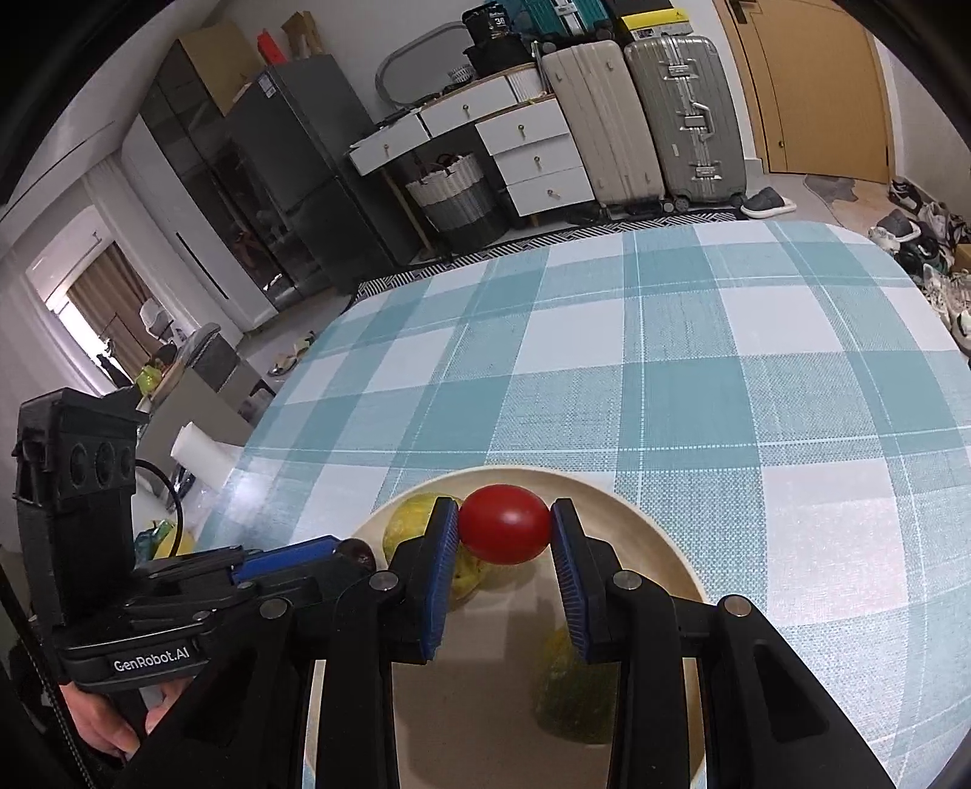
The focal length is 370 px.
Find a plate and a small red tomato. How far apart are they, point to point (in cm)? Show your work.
Plate: at (466, 729), depth ≈ 12.0 cm
Small red tomato: at (504, 521), depth ≈ 11.1 cm
Gap in the image plane ≈ 10.4 cm
Depth gap = 12.0 − 11.1 = 0.9 cm
Total distance = √(gap in the image plane² + depth gap²) = √(10.4² + 0.9²) = 10.4 cm
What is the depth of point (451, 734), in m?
0.120
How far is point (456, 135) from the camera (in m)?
1.420
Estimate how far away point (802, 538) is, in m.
0.116
